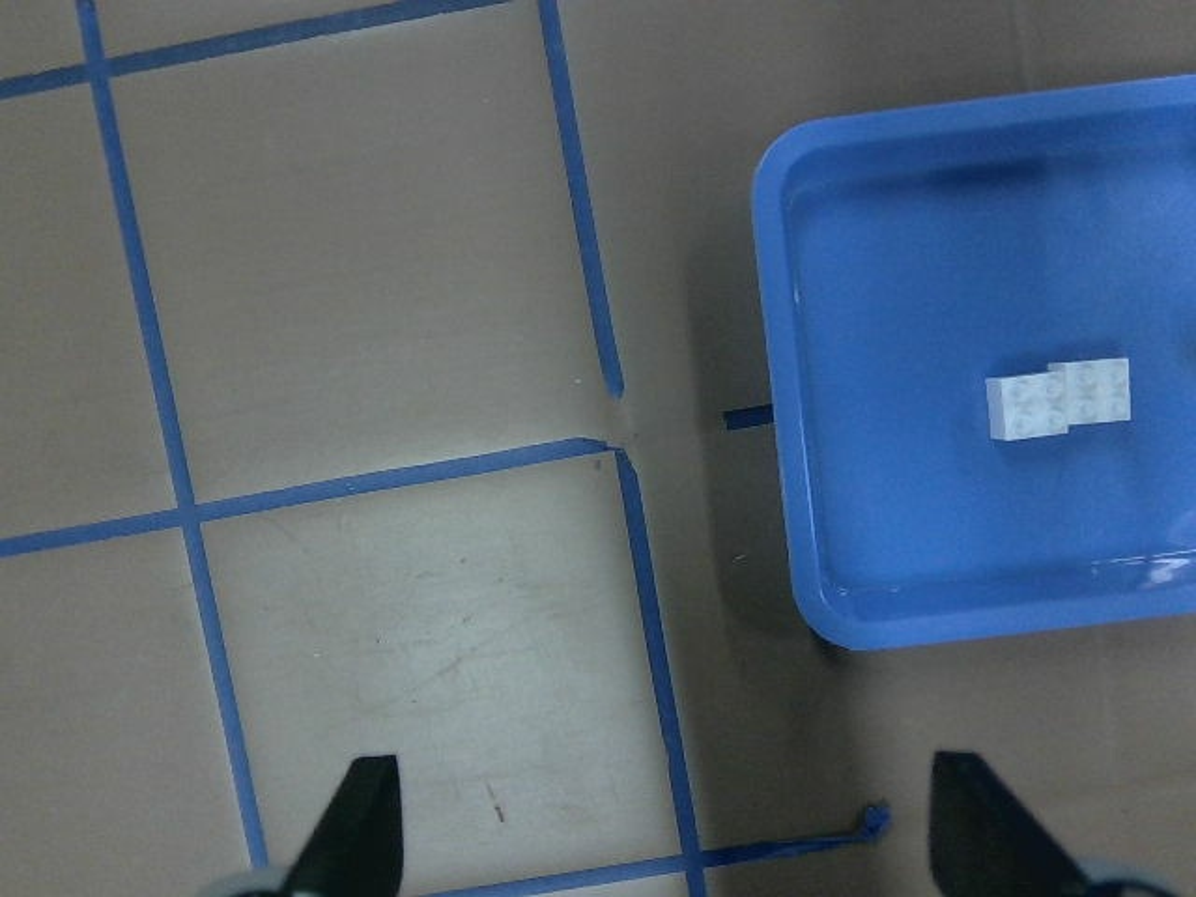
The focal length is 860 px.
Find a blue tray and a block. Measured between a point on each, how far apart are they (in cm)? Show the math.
Blue tray: pixel (944, 247), depth ≈ 45.7 cm
Block: pixel (1028, 406), depth ≈ 44.3 cm
Difference in the image plane ≈ 9.3 cm
Depth difference = 45.7 − 44.3 = 1.4 cm
Total distance = √(difference in the image plane² + depth difference²) = √(9.3² + 1.4²) = 9.4 cm
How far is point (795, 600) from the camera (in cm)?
44.2
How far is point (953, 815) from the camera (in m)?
0.136
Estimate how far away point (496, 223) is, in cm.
46.4
